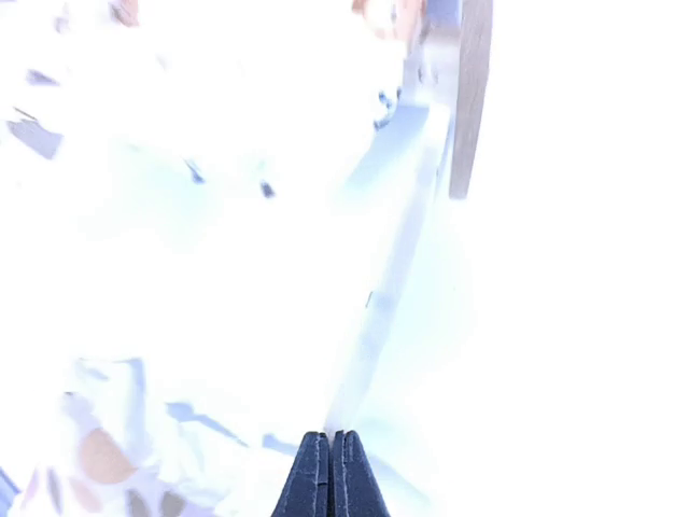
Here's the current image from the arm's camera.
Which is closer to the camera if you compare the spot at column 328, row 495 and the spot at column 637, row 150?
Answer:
The spot at column 328, row 495.
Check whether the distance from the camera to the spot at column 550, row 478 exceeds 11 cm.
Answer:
Yes.
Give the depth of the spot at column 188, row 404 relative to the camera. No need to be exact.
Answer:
23 cm.
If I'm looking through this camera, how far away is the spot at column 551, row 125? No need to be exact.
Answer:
24 cm.
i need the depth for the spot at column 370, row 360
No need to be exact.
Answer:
22 cm.
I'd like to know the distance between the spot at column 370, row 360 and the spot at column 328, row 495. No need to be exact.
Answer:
15 cm.
